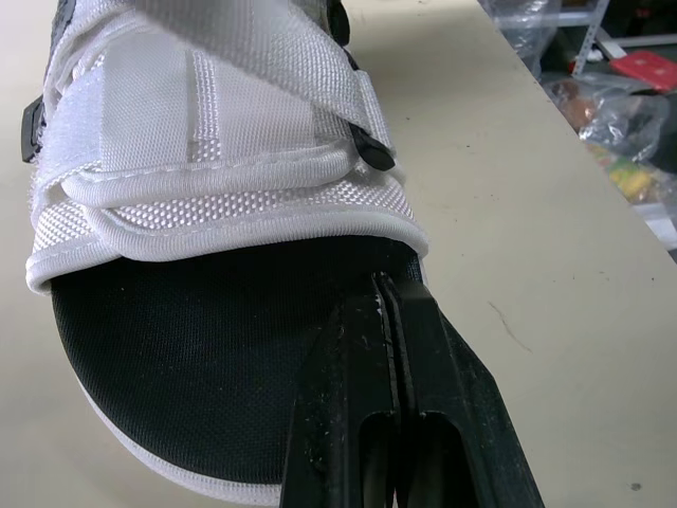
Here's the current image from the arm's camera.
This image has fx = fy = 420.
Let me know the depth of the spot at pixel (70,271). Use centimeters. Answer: Its depth is about 9.1 cm.
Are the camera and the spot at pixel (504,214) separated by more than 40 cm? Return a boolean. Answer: false
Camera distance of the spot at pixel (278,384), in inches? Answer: 3.4 in from the camera.
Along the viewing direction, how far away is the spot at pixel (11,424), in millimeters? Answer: 108 mm or so.
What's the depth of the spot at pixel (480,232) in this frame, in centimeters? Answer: Estimated at 14.4 cm.
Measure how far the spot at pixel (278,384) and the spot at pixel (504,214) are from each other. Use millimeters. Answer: Approximately 104 mm.
